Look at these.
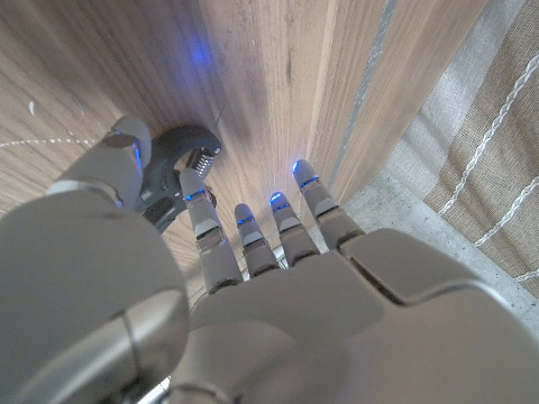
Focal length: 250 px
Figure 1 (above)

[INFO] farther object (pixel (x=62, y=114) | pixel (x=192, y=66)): pixel (x=192, y=66)
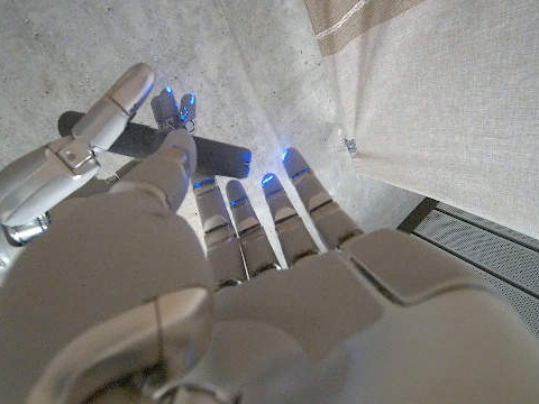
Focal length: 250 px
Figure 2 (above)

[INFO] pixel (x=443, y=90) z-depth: 50.5 centimeters
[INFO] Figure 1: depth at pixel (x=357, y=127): 40.8 centimeters
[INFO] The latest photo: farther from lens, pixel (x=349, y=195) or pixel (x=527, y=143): pixel (x=349, y=195)
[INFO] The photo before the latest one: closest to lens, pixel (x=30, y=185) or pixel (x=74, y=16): pixel (x=74, y=16)
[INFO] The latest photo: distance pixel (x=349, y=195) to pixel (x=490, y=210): 56.9 centimeters
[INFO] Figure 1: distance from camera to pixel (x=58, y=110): 12.8 centimeters
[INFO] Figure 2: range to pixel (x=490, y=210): 56.7 centimeters
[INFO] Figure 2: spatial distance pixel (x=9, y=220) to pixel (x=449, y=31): 60.7 centimeters
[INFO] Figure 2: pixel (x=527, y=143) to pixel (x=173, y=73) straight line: 71.7 centimeters
